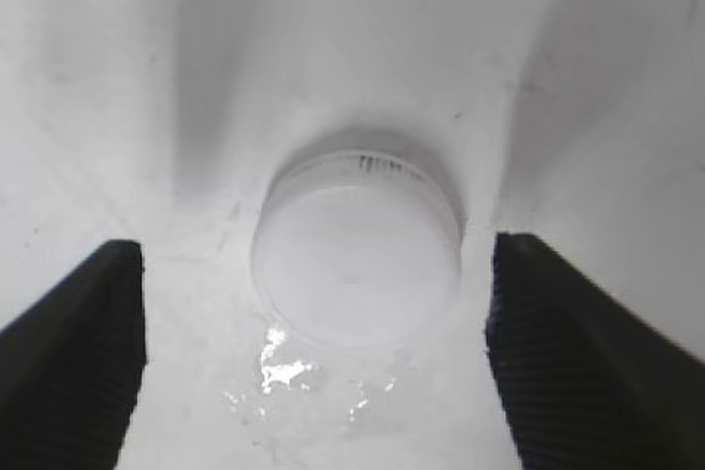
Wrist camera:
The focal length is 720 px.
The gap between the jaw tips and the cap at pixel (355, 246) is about 1.3 cm.
